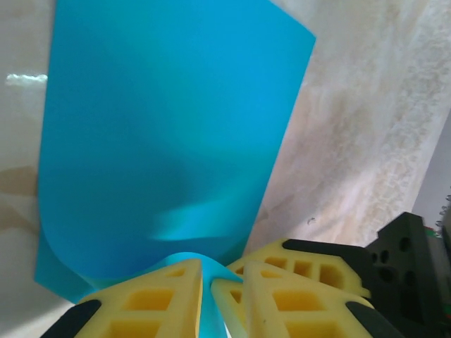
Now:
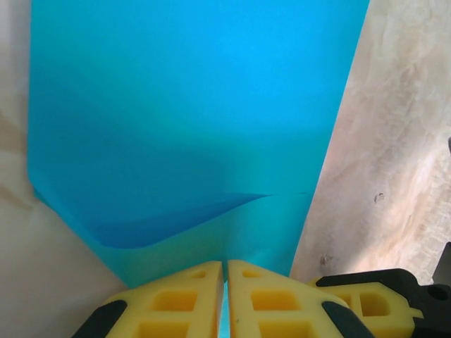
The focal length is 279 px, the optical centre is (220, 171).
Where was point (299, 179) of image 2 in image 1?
[245, 209]
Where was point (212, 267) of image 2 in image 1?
moved
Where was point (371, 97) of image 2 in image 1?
[308, 145]
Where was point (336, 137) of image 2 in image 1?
[277, 176]
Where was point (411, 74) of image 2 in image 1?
[341, 127]
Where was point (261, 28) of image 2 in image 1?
[223, 103]
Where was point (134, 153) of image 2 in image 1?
[121, 194]
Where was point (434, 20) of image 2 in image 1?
[360, 87]
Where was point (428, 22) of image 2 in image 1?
[355, 89]
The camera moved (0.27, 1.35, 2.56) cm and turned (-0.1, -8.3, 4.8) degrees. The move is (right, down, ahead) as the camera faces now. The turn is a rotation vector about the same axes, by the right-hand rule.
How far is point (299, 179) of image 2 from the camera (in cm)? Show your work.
Same point in image 1: (245, 209)
Lens distortion: small
Without the rotation = (245, 209) rotated by (0.1, 8.3, -4.8) degrees = (290, 205)
Shift in y = 205 − 179 = 26 px
Pixels from centre = 205 − 171 = 34 px
Depth = (focal length × move down − pixels from centre × move ahead) ÷ shift = (279 × 1.35 − 34 × 2.56) ÷ 26 = (376.65 − 87.04) ÷ 26 = 289.61 ÷ 26 = 11.1 cm
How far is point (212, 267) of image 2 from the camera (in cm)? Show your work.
Same point in image 1: it moved, so can't triangulate
Depth by eye ≈ 8.3 cm
